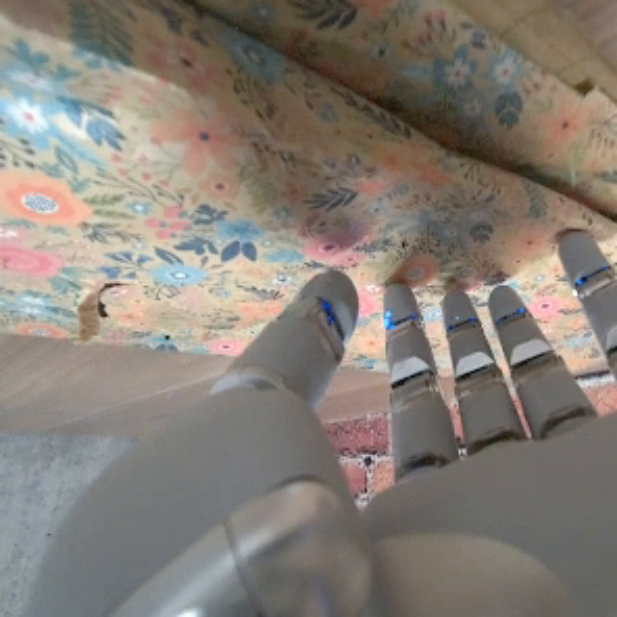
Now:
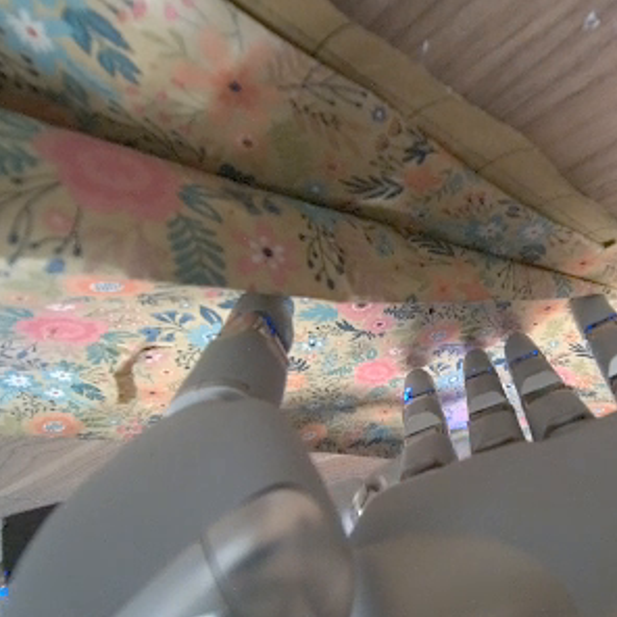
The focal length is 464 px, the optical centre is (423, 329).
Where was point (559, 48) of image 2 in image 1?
out of view
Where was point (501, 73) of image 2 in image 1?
out of view
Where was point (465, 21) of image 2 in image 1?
out of view
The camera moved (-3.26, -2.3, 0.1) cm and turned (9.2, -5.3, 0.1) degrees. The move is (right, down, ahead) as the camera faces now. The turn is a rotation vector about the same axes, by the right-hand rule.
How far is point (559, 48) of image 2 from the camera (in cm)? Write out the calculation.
Match in image 1: out of view, so can't triangulate
Estimated depth ≈ 9.7 cm
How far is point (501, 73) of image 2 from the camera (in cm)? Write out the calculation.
Match in image 1: out of view, so can't triangulate
Estimated depth ≈ 10.2 cm
